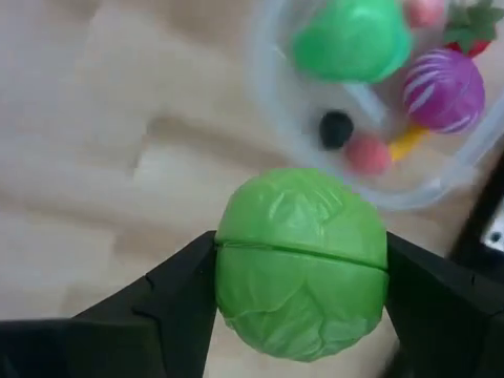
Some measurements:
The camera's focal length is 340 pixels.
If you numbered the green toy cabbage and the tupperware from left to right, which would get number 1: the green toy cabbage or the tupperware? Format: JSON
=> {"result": "the green toy cabbage"}
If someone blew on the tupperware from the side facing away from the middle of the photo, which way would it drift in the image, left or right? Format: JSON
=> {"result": "left"}
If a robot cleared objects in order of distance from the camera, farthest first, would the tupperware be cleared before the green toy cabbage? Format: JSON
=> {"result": "yes"}
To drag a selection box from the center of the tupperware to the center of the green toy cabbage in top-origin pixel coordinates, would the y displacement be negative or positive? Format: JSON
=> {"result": "positive"}
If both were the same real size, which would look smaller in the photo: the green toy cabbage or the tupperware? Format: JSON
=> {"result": "the tupperware"}
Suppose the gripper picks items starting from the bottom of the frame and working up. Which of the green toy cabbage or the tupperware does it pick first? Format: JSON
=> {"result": "the green toy cabbage"}
